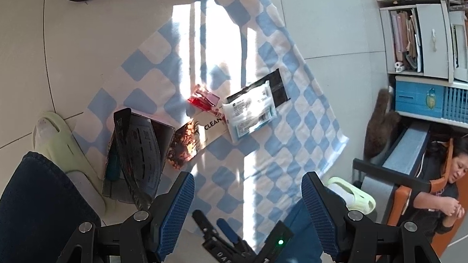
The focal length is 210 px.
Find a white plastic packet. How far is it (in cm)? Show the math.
Pixel: (252, 109)
Edge pixels: (241, 95), (259, 127)
Apparent size = √((259 − 241)² + (127 − 95)²) = 37 px
Real size ≈ 9.6 cm
Distance from the camera = focal length × real size ÷ apparent size = 210 × 9.6 ÷ 37 = 54.5 cm
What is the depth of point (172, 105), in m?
0.420
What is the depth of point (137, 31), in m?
0.354
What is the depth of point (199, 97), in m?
0.447
